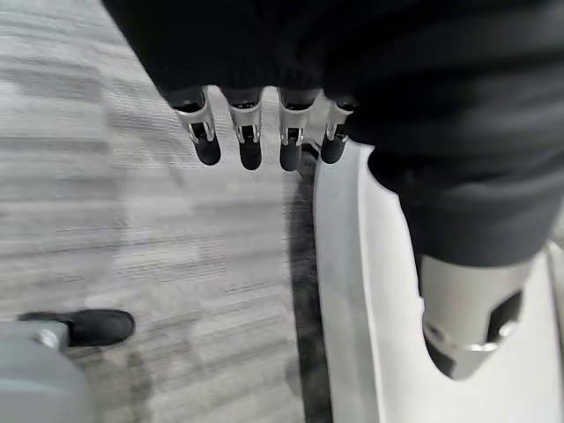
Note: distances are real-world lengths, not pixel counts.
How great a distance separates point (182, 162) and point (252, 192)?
177 millimetres

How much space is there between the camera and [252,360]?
653mm

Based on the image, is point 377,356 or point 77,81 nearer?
point 377,356

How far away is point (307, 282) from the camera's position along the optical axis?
0.752m

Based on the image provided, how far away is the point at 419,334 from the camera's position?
0.384 meters

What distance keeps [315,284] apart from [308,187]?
276mm

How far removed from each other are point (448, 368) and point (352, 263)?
368mm

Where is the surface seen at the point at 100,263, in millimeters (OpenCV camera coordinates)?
(-365, 71, 546)

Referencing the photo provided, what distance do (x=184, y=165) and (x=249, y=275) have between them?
0.990 ft

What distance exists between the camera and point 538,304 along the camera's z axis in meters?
0.503

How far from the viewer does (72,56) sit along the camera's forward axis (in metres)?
0.567

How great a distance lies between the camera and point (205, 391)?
0.598 metres

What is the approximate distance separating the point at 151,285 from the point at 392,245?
1.577 ft

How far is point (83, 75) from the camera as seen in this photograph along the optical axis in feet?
1.876

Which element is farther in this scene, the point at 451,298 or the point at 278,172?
the point at 278,172

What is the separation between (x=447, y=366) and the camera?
8.5cm

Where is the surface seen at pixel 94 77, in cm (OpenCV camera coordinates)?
(-40.2, -31.3, 58.0)

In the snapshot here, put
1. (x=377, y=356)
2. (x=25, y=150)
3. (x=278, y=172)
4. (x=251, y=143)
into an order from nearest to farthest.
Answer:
1. (x=251, y=143)
2. (x=377, y=356)
3. (x=25, y=150)
4. (x=278, y=172)

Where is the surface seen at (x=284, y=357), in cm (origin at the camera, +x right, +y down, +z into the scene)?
(-0.7, 32.6, 69.1)

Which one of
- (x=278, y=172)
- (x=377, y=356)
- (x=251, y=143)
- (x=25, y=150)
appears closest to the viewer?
(x=251, y=143)

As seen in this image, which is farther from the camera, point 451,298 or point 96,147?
point 96,147

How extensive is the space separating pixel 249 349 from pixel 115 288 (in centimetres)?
32.0

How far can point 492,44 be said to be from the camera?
3.8 cm
